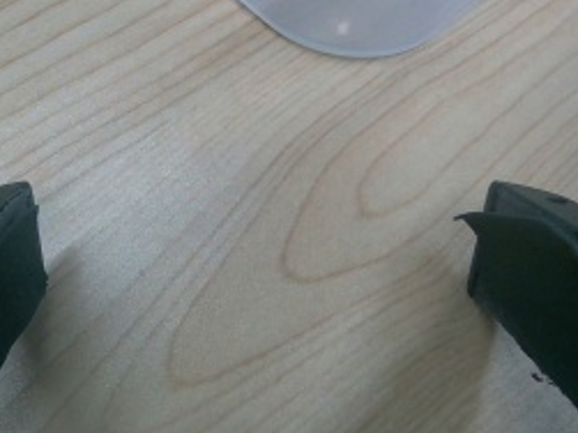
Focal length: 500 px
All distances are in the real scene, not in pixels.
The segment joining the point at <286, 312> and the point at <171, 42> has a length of 72 millimetres.
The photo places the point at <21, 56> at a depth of 114 millimetres.
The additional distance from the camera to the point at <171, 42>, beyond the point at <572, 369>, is 43 millimetres.
